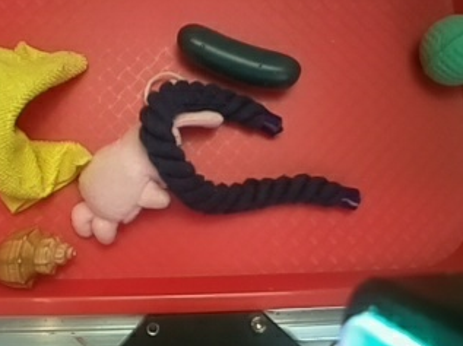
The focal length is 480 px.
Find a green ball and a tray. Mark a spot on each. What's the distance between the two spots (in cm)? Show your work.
Green ball: pixel (456, 48), depth ~ 26.7 cm
Tray: pixel (165, 288), depth ~ 27.9 cm
Difference in the image plane ~ 21.6 cm
Depth difference = 27.9 - 26.7 = 1.2 cm
Total distance = sqrt(difference in the image plane**2 + depth difference**2) = sqrt(21.6**2 + 1.2**2) = 21.6 cm
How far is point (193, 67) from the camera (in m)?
0.297
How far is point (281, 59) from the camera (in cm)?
27.6
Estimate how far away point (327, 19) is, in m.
0.301
